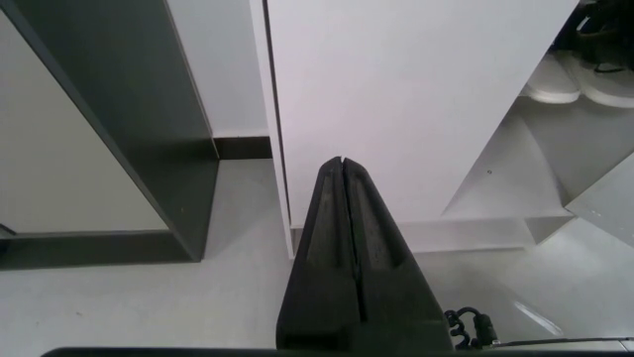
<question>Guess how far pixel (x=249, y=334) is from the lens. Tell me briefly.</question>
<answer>Somewhere near 496 millimeters.</answer>
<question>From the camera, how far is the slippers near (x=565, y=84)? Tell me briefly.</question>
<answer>Somewhere near 342 millimeters.</answer>
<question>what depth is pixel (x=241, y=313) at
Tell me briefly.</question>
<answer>Close to 513 millimeters.</answer>
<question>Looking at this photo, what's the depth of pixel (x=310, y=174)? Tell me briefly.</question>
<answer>It's 368 millimeters away.</answer>
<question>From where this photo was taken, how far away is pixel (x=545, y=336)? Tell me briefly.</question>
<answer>It's 507 millimeters away.</answer>
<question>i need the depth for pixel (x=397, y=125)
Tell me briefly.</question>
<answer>314 millimeters from the camera.</answer>
